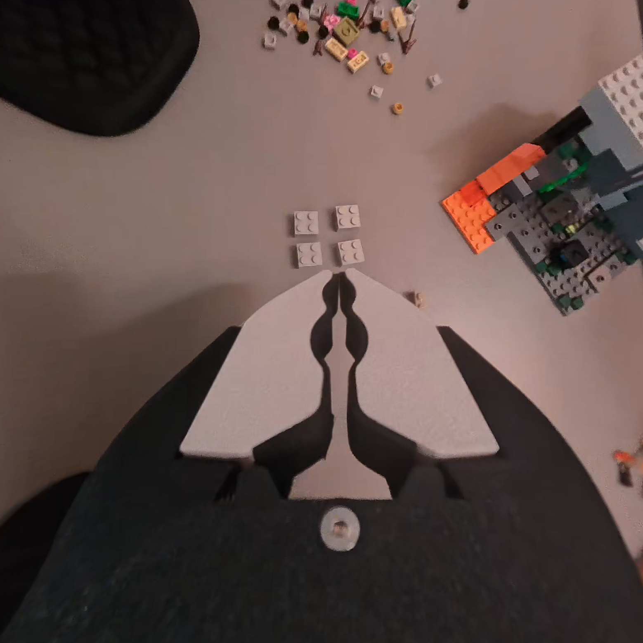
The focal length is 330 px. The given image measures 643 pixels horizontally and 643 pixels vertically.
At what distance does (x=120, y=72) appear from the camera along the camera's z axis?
203mm

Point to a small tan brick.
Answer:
[415, 297]

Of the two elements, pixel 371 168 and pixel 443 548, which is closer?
pixel 443 548

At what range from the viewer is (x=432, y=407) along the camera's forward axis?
0.239 feet

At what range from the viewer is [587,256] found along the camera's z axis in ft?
0.76

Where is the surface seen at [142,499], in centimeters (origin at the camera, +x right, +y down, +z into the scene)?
(-3.0, 3.0, 6.1)

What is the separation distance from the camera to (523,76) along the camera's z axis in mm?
251

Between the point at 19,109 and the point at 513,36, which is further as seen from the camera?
the point at 513,36

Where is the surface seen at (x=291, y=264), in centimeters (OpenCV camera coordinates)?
(-1.9, -4.1, 23.0)

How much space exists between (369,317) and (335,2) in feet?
0.92

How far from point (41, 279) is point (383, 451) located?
23.9 centimetres

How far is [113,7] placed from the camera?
20.2 cm

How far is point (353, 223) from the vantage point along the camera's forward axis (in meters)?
0.22

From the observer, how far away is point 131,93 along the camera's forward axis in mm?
206

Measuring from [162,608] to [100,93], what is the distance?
0.26 metres

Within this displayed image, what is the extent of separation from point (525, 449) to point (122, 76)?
279 mm

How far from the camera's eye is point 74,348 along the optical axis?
21.5 centimetres

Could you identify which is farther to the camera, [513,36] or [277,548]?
[513,36]
